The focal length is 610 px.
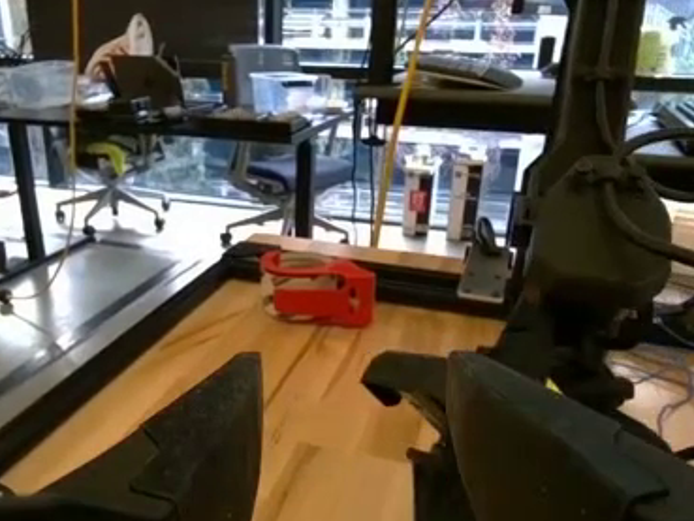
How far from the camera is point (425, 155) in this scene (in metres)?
3.499

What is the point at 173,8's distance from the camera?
11.212ft

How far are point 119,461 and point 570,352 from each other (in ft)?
0.992

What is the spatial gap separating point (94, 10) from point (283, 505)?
376.4cm

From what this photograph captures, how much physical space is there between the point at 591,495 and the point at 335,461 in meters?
0.410

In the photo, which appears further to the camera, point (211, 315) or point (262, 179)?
point (262, 179)

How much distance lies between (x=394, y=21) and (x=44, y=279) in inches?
89.23

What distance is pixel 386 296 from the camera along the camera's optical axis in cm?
72.8

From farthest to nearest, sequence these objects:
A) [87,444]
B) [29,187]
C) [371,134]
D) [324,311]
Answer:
[29,187]
[371,134]
[324,311]
[87,444]

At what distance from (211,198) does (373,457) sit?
348.7cm

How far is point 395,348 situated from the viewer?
2.037 feet

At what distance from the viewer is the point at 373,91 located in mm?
1108

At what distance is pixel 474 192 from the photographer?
3.250m

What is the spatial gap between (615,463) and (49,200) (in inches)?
151.37

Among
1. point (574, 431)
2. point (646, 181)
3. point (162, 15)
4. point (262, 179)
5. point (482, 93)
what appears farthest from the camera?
point (162, 15)

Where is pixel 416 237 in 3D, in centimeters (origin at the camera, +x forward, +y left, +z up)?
(346.1, -37.6, 12.3)

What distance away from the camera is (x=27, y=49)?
12.113 feet

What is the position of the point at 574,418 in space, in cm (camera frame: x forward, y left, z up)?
(7.7, -2.8, -1.9)

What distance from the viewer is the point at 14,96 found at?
2422 millimetres

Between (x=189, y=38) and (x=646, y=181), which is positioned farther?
(x=189, y=38)

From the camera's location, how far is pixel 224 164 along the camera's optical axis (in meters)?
3.654

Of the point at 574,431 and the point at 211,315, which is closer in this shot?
the point at 574,431

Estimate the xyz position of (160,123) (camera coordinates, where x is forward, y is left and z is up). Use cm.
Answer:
(206.5, 64.8, 47.5)
